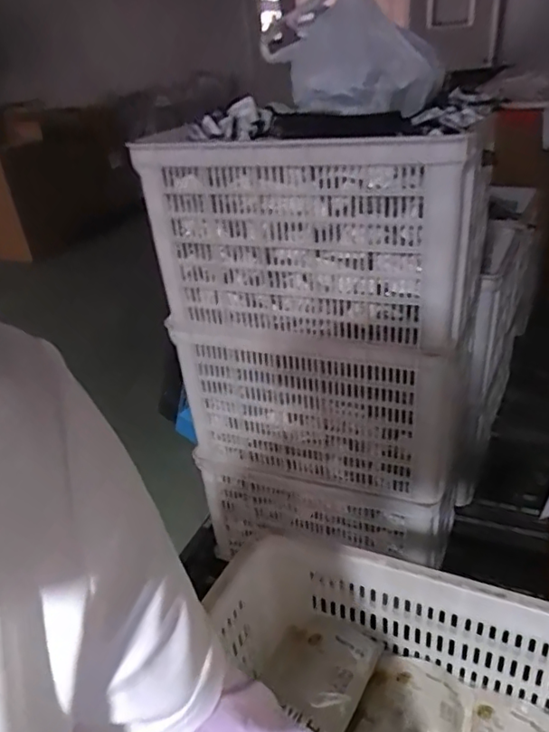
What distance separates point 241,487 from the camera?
53.03 inches

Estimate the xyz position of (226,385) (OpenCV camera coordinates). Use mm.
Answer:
(-102, 44, 1233)

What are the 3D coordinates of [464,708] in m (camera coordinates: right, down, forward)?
(0.218, 0.392, 0.623)

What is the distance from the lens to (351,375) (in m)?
1.088

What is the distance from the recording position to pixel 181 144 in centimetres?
105.0

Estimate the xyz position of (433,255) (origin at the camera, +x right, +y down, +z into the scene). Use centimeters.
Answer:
(25.7, -17.6, 92.8)

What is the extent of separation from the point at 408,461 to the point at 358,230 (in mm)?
467

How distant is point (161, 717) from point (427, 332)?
0.818m

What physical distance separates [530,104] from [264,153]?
1.571 metres

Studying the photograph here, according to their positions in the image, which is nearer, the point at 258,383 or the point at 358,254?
the point at 358,254

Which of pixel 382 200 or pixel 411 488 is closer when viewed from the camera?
pixel 382 200

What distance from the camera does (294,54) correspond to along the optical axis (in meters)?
1.054

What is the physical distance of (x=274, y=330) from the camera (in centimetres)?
111.7

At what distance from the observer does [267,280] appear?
106.9cm

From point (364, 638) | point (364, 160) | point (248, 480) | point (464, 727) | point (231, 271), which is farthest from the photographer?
point (248, 480)

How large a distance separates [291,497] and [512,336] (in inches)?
47.73

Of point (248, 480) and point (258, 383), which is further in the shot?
point (248, 480)

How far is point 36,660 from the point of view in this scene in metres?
0.195

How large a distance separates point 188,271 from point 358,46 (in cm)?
47.9

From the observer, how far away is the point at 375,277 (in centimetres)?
97.8

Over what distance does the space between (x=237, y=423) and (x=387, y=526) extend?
400mm

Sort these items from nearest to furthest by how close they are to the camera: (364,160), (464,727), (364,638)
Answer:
1. (464,727)
2. (364,638)
3. (364,160)

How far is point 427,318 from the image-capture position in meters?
0.969
